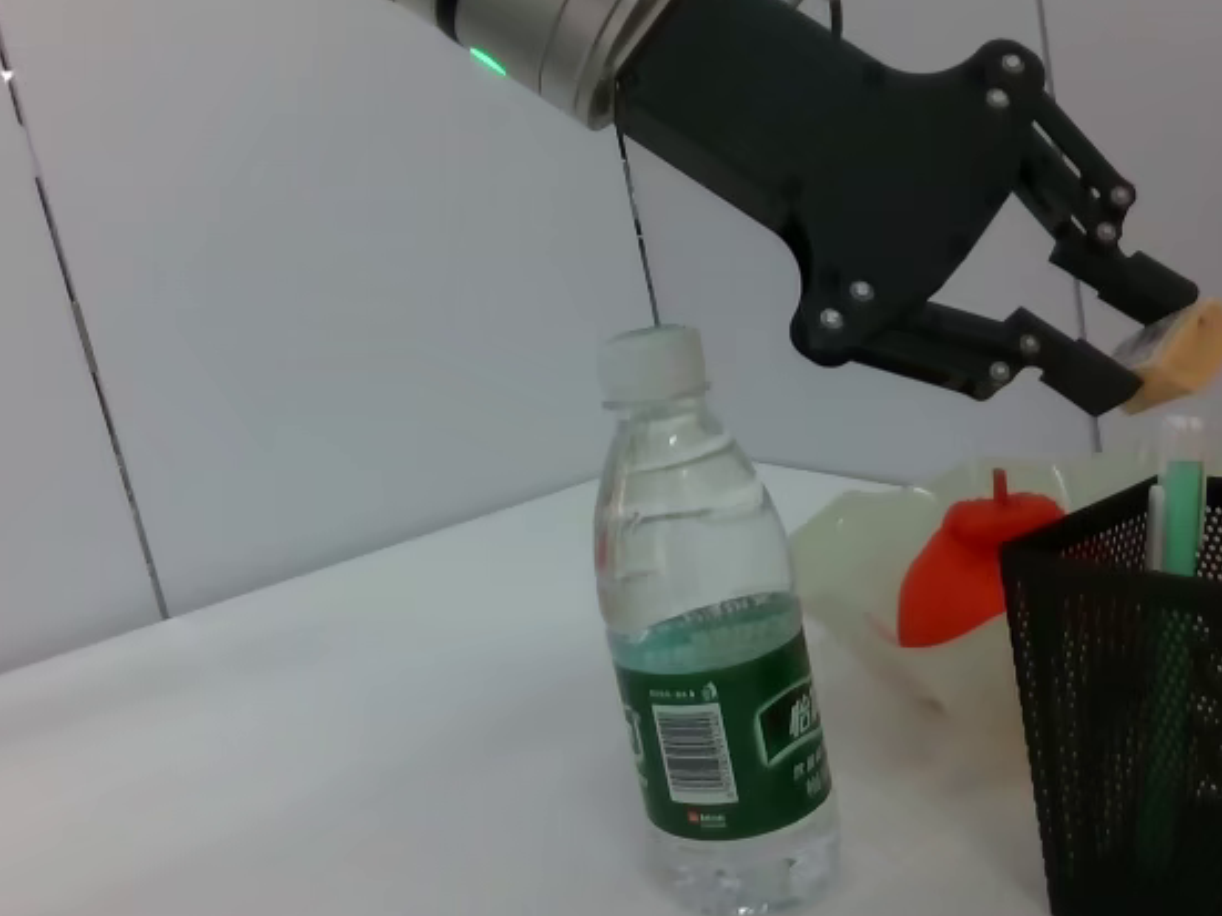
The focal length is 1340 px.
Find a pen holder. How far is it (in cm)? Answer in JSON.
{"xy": [1156, 726], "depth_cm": 32.9}
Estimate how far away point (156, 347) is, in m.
0.871
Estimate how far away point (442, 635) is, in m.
0.729
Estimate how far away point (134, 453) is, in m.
0.872
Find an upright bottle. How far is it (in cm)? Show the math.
Position in the image: (708, 659)
Edge pixels: (641, 330), (766, 913)
Span in pixels = sqrt((766 - 641)^2 + (913 - 330)^2) = 596 px
Actual span: about 17.8 cm
Distance from the camera = focal length * actual span / span in pixels = 1340 * 17.8 / 596 = 40.0 cm
